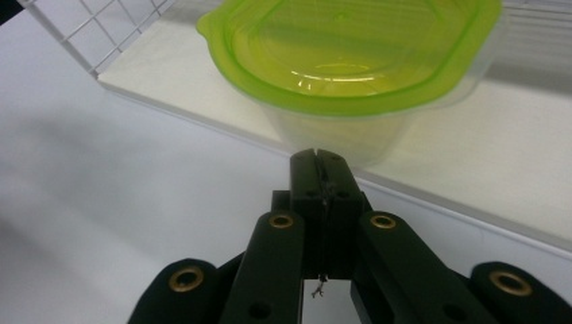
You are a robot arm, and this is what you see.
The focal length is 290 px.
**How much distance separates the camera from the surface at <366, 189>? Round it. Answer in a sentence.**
In this image, the depth of the surface at <366, 189> is roughly 16 cm.

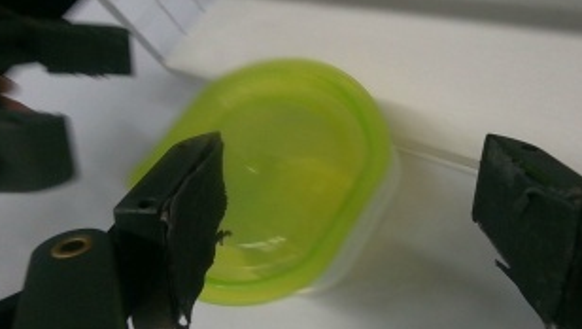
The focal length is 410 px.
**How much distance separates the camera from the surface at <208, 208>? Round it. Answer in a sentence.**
In this image, the depth of the surface at <208, 208> is roughly 9 cm.

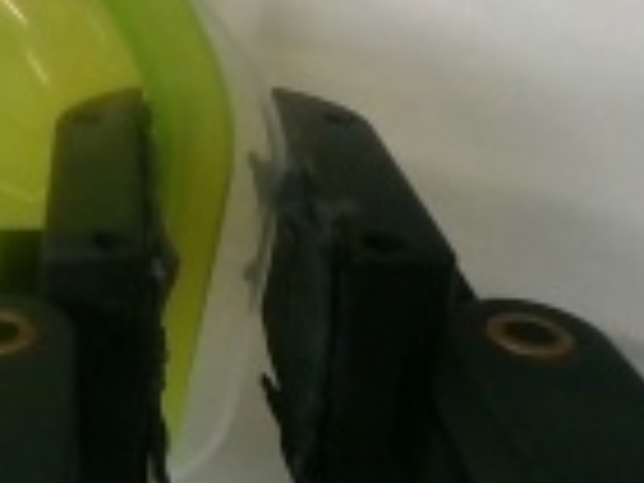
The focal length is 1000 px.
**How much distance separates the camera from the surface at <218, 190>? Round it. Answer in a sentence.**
In this image, the depth of the surface at <218, 190> is roughly 10 cm.

